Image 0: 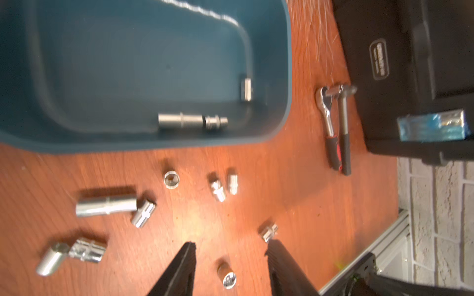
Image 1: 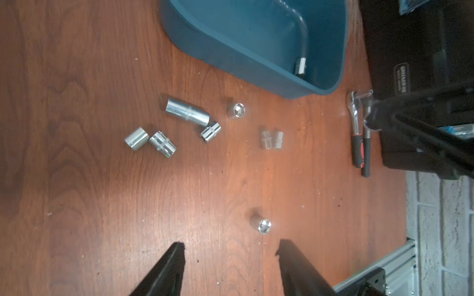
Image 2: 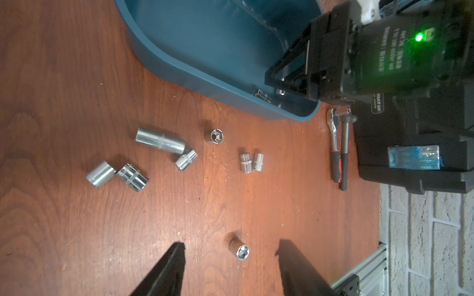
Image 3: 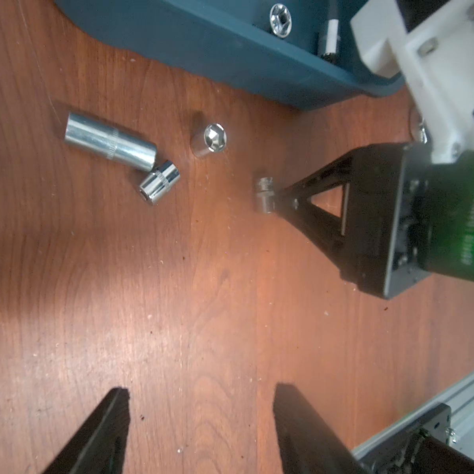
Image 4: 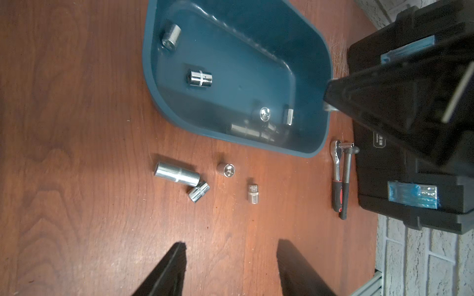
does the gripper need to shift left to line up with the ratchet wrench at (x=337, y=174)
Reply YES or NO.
NO
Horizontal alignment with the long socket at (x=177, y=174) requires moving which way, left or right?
Left
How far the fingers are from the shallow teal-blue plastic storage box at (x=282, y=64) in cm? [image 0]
Roughly 17.8 cm
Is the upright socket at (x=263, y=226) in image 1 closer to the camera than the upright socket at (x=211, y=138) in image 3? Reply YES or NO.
NO
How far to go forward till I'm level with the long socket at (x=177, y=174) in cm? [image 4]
Roughly 8.9 cm
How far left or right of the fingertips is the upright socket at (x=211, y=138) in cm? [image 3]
Right 0.3 cm
